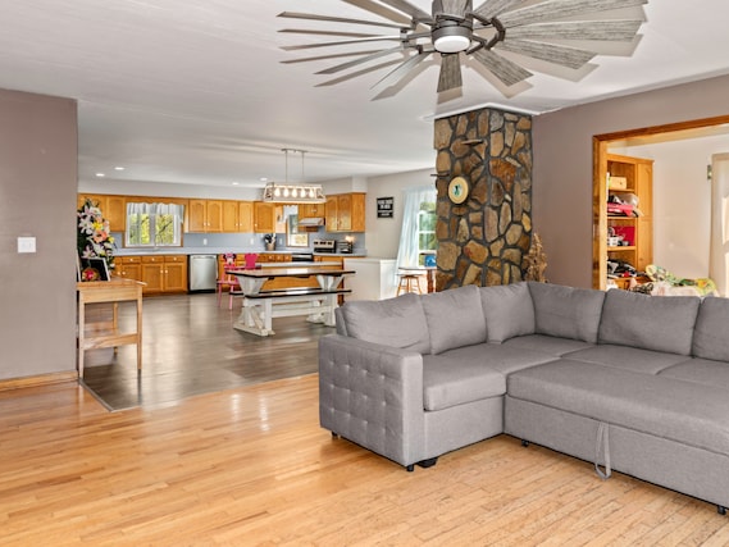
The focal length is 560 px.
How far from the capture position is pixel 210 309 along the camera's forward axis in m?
9.48

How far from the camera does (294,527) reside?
94.5 inches

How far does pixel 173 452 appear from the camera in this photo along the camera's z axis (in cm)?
322

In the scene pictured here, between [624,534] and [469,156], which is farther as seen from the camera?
[469,156]

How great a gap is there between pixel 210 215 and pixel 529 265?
28.7ft

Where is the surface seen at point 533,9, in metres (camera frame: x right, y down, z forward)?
(0.62, -0.97, 2.05)

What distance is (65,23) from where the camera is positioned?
3.17m

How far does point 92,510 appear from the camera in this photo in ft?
8.34

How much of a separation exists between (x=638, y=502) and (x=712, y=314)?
1.43 meters

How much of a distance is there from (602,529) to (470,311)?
1.82 metres

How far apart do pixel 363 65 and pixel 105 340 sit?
132 inches

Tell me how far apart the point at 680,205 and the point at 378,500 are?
190 inches

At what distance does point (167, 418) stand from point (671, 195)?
5.33m

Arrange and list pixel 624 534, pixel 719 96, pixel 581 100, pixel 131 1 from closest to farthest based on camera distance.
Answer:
1. pixel 624 534
2. pixel 131 1
3. pixel 719 96
4. pixel 581 100

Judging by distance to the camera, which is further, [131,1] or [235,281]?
[235,281]

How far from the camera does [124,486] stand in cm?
279

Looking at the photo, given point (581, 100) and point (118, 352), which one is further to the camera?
point (118, 352)

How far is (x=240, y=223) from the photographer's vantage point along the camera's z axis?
13.0 metres

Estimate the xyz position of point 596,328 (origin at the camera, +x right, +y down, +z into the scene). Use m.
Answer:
(1.64, 0.39, 3.98)

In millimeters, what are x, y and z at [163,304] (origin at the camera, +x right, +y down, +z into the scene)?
(-3676, 561, 10165)

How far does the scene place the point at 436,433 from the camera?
9.96 ft

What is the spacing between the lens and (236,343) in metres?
6.49

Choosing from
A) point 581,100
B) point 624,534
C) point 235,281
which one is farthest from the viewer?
point 235,281
